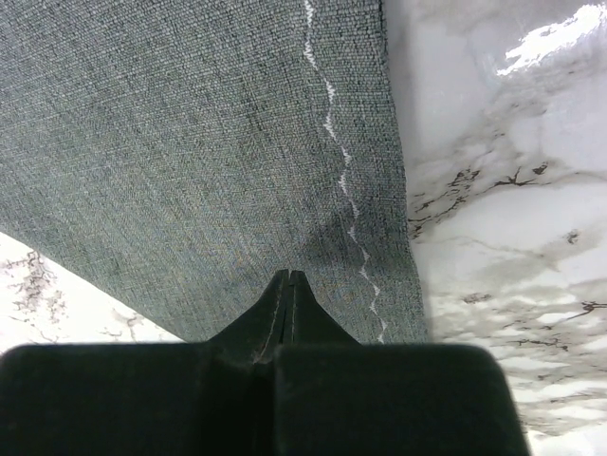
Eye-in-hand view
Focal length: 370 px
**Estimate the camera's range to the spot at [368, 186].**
5.0 in.

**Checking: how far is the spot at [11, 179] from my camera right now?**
7.5 in.

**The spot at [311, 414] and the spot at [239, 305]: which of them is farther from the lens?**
The spot at [239, 305].

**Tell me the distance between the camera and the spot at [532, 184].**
4.6 in.

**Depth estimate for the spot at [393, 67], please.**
4.1 in.

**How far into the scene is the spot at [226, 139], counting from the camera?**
5.3 in.

